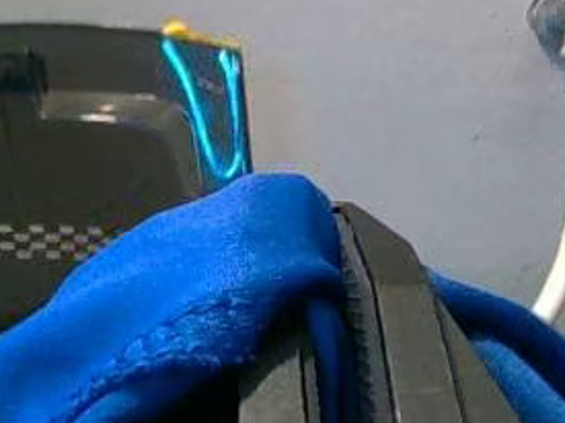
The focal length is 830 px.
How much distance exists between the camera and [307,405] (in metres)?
0.077

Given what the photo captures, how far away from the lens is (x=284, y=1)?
0.695 metres

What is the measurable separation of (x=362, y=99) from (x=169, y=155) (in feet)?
0.694

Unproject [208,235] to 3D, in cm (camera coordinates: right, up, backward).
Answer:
(-0.8, -0.2, -9.2)

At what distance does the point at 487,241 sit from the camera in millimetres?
699

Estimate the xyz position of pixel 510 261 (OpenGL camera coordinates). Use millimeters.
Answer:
(184, -39, -698)

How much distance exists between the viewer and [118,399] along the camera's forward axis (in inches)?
2.86

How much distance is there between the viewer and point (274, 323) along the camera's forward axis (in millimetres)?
83

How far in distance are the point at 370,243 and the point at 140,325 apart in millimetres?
30

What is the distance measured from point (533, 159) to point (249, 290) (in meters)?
0.646

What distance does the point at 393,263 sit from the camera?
0.095 meters

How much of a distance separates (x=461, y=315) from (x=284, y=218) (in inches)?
0.89

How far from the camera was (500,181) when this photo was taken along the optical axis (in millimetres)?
694

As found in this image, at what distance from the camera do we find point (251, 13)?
0.697 m

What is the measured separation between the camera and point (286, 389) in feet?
0.254

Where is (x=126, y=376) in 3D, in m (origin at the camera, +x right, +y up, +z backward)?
(-0.014, -0.014, -0.073)

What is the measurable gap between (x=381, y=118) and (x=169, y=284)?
0.626 meters
